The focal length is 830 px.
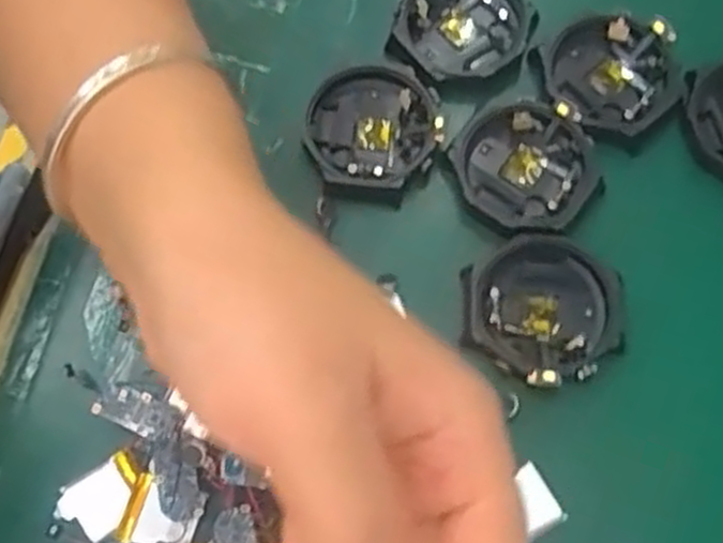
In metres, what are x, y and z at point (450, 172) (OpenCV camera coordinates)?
(0.032, -0.036, 0.301)

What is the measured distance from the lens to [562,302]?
0.932 feet

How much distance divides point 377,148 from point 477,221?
0.045m

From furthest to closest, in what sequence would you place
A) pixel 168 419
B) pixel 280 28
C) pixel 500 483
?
1. pixel 280 28
2. pixel 168 419
3. pixel 500 483

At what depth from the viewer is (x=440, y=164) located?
303 millimetres

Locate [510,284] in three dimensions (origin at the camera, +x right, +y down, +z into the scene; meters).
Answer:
(0.052, 0.004, 0.288)

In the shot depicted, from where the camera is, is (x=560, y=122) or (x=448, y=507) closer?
(x=448, y=507)

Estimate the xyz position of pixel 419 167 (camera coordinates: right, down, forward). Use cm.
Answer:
(2.1, -3.7, 29.6)

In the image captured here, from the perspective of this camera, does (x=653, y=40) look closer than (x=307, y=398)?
No

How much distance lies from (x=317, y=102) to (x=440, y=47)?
0.171 feet

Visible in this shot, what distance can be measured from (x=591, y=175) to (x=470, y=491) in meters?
0.154

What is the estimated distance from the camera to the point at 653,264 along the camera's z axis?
312 mm

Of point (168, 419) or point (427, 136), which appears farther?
point (427, 136)

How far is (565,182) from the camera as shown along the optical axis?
0.973 ft

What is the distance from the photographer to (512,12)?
0.320 m

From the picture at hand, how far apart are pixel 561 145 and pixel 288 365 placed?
0.176 m

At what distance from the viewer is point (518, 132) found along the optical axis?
30.2cm

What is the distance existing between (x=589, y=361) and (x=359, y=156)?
0.109 meters

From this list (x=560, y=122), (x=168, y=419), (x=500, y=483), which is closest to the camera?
(x=500, y=483)

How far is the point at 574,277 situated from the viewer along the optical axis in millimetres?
284

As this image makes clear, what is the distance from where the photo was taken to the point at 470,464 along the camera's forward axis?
17.9 cm

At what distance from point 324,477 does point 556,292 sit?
0.493ft

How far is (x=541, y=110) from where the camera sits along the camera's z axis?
0.985ft
